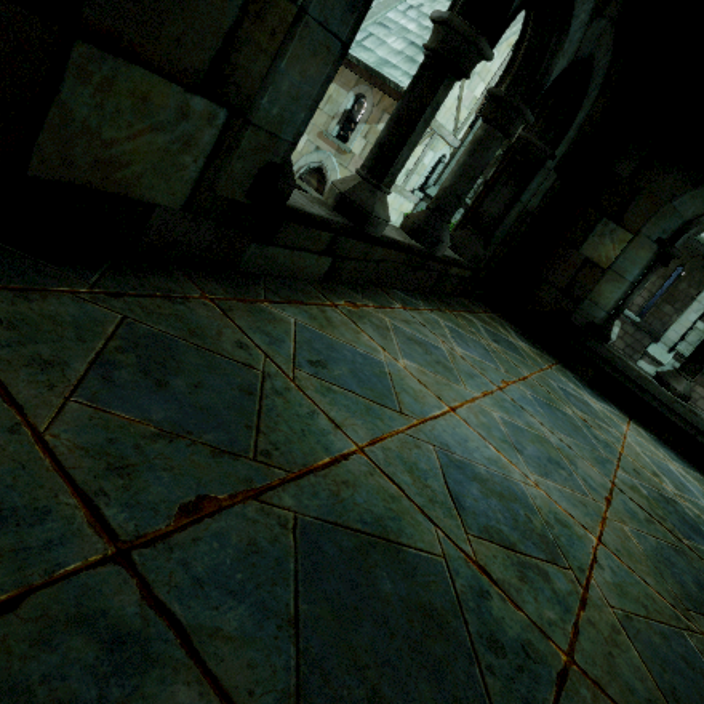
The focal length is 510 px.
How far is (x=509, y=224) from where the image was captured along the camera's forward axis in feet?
15.4

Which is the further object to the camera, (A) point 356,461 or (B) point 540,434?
(B) point 540,434

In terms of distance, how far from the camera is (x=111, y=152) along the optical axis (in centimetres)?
171

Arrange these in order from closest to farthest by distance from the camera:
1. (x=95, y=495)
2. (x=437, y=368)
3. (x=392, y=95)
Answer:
(x=95, y=495) → (x=437, y=368) → (x=392, y=95)

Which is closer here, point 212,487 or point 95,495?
point 95,495

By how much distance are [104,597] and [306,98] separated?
185 centimetres

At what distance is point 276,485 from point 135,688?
588 millimetres

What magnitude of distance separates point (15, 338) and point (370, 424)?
43.6 inches

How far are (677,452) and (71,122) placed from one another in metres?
5.37

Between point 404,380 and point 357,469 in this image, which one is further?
point 404,380

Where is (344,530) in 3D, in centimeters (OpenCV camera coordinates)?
(-1, 48, 139)

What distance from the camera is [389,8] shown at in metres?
19.6

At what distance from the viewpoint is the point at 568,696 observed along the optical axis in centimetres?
130

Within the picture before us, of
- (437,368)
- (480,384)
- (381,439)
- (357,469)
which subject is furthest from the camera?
(480,384)

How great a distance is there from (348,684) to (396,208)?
21.6 metres

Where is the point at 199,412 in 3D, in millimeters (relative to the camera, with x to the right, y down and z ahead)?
(-416, 166, 1484)

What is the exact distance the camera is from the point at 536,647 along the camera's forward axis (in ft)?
4.56

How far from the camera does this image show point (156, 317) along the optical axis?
177 centimetres

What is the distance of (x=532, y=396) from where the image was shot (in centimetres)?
351

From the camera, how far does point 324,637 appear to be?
42.8 inches

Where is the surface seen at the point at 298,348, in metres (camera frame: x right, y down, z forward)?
(-0.21, -0.02, 2.15)

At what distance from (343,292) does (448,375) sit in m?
0.81

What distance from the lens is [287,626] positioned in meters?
1.07
